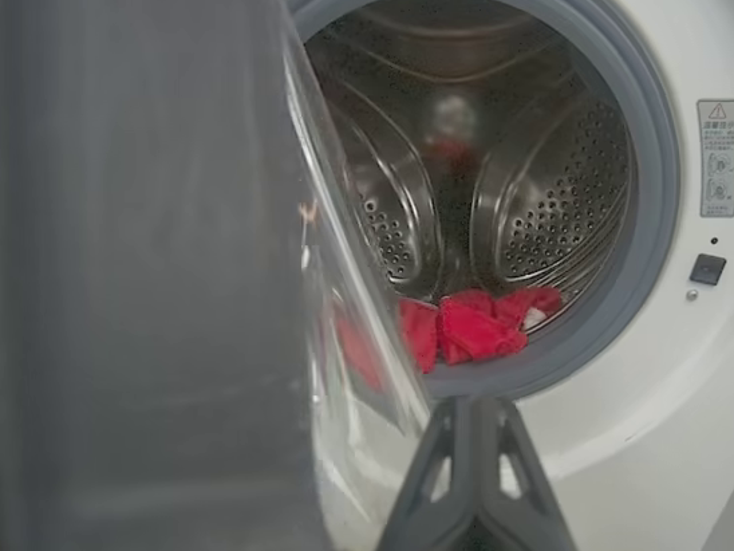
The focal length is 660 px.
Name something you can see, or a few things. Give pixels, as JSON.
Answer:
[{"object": "door", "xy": [19, 307]}]

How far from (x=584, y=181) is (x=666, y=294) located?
0.343 metres

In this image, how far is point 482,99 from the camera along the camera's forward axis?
776 millimetres

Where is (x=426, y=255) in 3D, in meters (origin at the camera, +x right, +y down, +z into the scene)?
(0.080, -0.025, 0.862)

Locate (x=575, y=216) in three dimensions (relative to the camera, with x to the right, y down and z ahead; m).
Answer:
(0.260, -0.074, 0.803)

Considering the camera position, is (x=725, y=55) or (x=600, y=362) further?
(x=600, y=362)

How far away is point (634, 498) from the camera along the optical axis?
0.518 meters

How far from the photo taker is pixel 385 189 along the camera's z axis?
2.761 ft

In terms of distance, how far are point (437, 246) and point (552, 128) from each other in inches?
8.08

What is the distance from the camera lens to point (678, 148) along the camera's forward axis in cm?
42.8

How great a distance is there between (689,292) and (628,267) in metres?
0.053

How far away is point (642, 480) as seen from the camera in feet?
1.674

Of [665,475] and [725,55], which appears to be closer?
[725,55]

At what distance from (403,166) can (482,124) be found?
0.358 ft

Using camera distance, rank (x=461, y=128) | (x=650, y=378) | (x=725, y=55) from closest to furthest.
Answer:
1. (x=725, y=55)
2. (x=650, y=378)
3. (x=461, y=128)

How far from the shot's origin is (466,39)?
0.744 metres

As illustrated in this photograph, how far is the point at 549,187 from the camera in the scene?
789mm

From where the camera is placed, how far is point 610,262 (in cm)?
48.6
